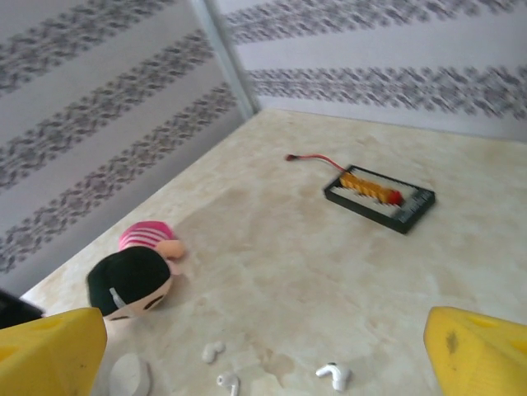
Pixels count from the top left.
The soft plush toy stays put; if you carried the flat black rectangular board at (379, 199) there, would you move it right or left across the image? left
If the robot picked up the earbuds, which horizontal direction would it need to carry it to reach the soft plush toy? left
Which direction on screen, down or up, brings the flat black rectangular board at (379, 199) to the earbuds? down
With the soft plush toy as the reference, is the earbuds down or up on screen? down
